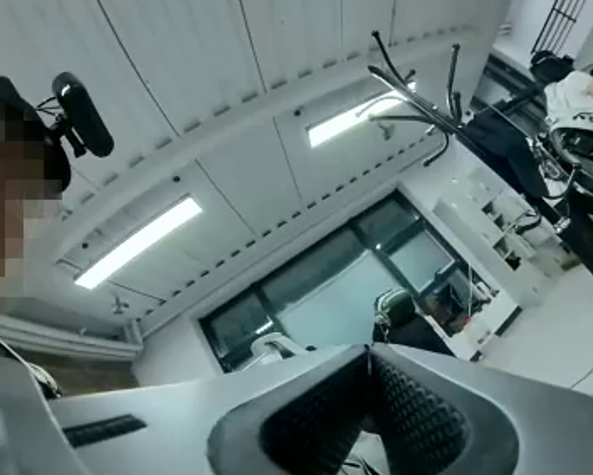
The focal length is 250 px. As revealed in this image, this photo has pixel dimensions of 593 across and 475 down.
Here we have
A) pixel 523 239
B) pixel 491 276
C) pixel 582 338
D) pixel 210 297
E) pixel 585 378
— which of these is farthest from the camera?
pixel 210 297

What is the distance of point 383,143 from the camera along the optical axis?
3.113 meters

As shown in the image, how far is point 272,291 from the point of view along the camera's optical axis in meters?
3.651

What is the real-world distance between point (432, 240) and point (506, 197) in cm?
126.8

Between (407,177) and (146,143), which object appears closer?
(146,143)

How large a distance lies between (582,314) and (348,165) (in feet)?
10.234

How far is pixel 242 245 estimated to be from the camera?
11.090 ft

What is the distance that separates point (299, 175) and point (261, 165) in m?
0.566

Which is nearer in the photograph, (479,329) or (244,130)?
(244,130)

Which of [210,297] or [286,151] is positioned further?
[210,297]

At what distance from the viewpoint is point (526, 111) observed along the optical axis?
3658 mm

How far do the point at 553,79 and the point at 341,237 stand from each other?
3.178m

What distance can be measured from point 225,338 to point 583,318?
4178mm

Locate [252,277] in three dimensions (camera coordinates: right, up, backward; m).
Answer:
(-0.606, -0.551, -3.590)

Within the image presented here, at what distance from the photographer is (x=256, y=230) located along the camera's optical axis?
128.97 inches

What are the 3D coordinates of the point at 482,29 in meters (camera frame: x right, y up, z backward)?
(1.978, 2.444, -1.838)

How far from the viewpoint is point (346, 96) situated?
2.172m

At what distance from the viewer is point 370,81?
212.6 centimetres

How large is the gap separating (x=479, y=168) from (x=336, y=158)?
1905mm

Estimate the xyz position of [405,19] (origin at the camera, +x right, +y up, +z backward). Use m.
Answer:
(0.846, 1.960, -1.655)

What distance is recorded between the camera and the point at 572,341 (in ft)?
4.131

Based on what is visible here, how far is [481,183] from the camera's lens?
257.9cm

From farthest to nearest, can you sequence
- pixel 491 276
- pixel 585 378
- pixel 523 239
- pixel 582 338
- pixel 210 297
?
pixel 210 297, pixel 491 276, pixel 523 239, pixel 582 338, pixel 585 378
